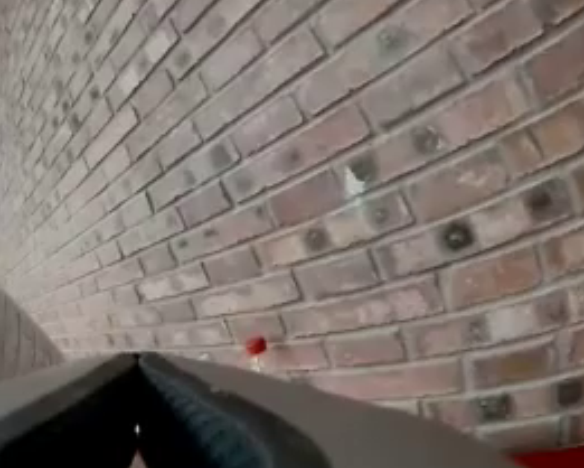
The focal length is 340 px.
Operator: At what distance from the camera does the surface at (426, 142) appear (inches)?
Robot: Somewhere near 15.9 inches.
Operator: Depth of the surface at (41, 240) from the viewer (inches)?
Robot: About 36.7 inches from the camera.
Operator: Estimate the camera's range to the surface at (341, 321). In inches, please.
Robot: Looks like 20.4 inches.
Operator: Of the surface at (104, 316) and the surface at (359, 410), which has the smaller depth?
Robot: The surface at (359, 410) is in front.
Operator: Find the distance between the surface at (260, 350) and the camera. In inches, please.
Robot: It's about 21.5 inches away.
